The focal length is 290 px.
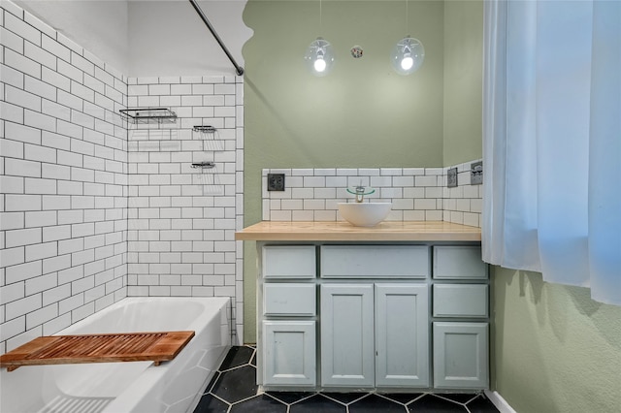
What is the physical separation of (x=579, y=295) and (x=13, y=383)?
7.49 feet

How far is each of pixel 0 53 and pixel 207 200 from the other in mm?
1246

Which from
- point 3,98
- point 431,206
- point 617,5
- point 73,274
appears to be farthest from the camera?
point 431,206

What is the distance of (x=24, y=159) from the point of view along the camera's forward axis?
138 centimetres

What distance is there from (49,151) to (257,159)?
1176 mm

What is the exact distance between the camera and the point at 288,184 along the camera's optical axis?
2141 millimetres

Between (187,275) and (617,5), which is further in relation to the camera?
(187,275)

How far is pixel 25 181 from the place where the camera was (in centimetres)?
138

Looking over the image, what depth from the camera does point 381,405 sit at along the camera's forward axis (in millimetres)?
1489

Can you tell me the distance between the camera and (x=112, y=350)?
128 centimetres

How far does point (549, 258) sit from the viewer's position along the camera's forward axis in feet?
3.04

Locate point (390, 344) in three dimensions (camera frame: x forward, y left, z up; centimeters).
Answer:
(150, -42, -73)

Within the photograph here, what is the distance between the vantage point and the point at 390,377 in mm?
1496

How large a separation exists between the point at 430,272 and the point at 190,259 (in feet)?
5.53

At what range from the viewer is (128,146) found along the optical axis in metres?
2.16

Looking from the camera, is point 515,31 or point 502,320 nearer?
point 515,31

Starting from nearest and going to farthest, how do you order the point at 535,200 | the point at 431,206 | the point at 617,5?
the point at 617,5, the point at 535,200, the point at 431,206

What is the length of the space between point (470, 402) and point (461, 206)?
110cm

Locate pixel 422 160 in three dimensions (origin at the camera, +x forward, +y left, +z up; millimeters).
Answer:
(2127, -835, 344)

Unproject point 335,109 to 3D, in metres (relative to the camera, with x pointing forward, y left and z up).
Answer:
(2.14, -0.19, 0.73)

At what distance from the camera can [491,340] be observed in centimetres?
150

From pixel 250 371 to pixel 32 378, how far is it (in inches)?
41.6
